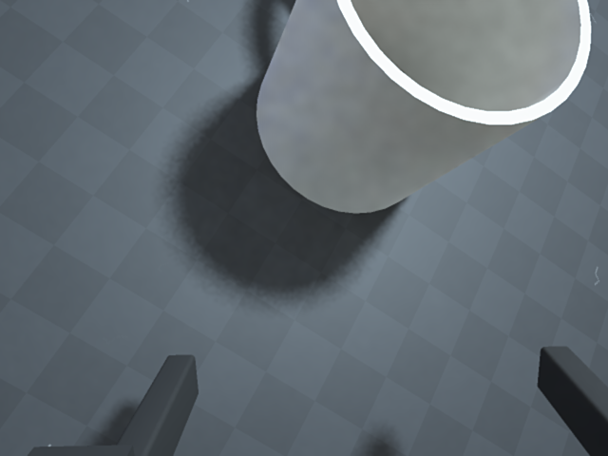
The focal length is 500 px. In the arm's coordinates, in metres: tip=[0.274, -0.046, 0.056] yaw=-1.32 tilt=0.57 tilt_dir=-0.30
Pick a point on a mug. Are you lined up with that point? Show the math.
Mug: pixel (388, 122)
Spot straight below the gripper: (314, 365)
Gap right in the image ≈ -0.001 m
Gap up in the image ≈ 0.057 m
Image right, in the arm's axes = (cos(yaw), sin(yaw)) = (cos(-1.32), sin(-1.32)) = (0.248, -0.969)
Image up, in the arm's axes = (-sin(yaw), cos(yaw)) = (0.969, 0.248)
Move = gap right × image right + gap up × image up = -0.001 × (0.248, -0.969) + 0.057 × (0.969, 0.248) = (0.055, 0.015) m
Goal = tip + move = (0.274, -0.046) + (0.055, 0.015) = (0.329, -0.031) m
Distance to move = √(0.055² + 0.015²) = 0.057 m
Lined up (within 0.02 m)? 0.057 ≥ 0.02, so no
